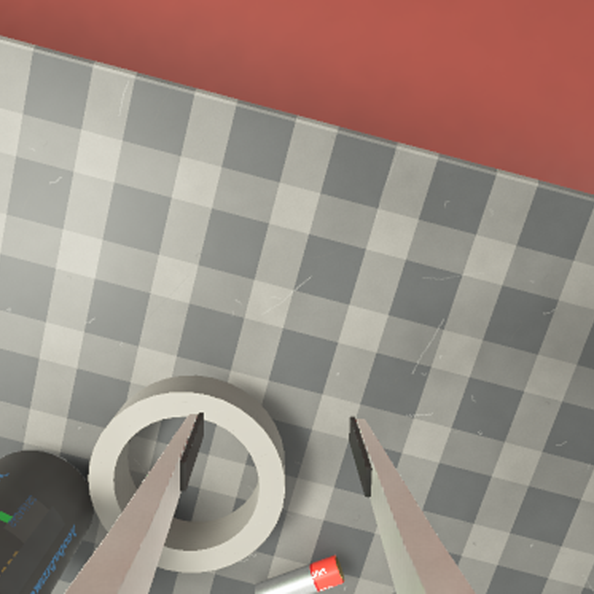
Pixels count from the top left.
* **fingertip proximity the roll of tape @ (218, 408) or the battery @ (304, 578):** the roll of tape
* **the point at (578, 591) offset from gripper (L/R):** right 6.8 in
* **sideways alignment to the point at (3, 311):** left 5.8 in
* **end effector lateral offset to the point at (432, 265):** right 3.1 in
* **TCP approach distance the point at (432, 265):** 4.6 in
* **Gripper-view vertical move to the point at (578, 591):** down
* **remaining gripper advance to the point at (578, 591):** 4.6 in
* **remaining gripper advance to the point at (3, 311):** 4.6 in
